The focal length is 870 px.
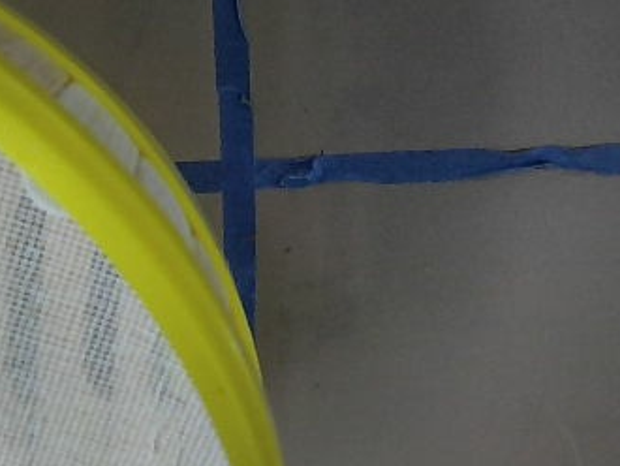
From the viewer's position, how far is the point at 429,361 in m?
0.29

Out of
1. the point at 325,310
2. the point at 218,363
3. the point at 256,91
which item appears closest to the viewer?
the point at 218,363

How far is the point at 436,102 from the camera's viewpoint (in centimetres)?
26.7

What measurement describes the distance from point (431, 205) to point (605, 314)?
0.07 meters

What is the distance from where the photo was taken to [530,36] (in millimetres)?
264

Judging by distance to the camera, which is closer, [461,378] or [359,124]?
[359,124]

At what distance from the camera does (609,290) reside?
29.1cm

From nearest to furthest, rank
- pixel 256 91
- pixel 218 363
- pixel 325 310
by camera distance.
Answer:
pixel 218 363, pixel 256 91, pixel 325 310

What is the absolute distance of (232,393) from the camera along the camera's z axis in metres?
0.12

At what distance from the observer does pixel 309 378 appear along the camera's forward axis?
28.7cm

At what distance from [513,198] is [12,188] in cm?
17.5

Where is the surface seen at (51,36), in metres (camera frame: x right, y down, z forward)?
(-0.075, -0.057, 0.247)

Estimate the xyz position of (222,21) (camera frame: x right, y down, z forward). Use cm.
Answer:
(-2.5, -6.1, 25.2)

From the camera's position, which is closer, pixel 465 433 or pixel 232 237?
pixel 232 237

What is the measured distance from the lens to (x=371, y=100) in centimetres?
26.4

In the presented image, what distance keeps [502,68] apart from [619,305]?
8.7 cm

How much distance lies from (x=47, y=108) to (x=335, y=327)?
183mm

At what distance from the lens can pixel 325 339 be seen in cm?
28.4

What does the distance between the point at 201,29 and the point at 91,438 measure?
0.14 meters

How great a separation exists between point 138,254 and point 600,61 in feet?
0.64

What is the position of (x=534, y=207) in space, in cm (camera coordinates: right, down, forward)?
(6.8, -0.8, 28.0)

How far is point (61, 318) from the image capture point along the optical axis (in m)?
0.15

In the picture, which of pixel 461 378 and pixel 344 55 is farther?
pixel 461 378
